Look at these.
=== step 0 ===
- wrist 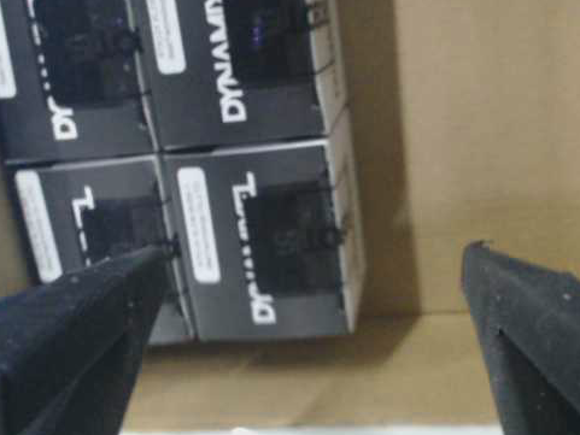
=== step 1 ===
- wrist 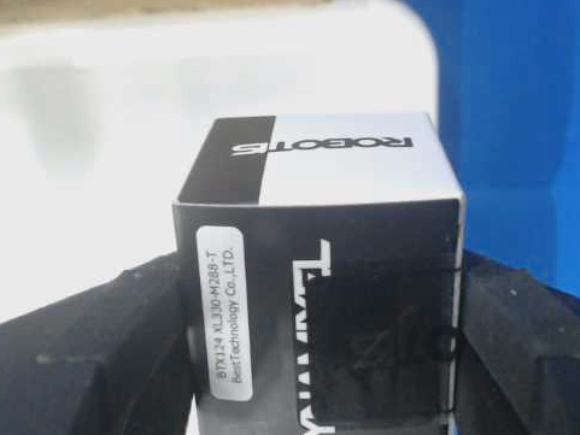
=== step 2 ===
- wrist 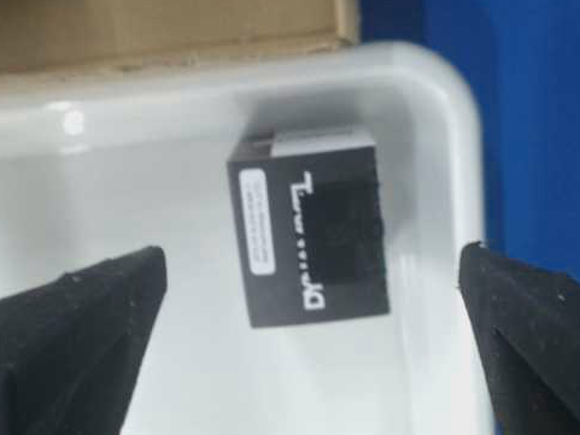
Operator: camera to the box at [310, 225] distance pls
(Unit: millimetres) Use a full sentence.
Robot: The camera sees the box at [310, 225] at a depth of 251 mm.
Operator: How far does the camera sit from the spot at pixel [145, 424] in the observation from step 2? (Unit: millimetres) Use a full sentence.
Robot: The z-distance from the camera to the spot at pixel [145, 424] in the observation from step 2 is 333 mm.
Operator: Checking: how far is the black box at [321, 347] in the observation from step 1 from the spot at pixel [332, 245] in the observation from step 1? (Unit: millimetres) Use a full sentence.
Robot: The black box at [321, 347] in the observation from step 1 and the spot at pixel [332, 245] in the observation from step 1 sit about 20 mm from each other.
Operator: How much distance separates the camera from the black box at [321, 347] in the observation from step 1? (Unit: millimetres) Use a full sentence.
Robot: Measured from the camera, the black box at [321, 347] in the observation from step 1 is 136 mm away.
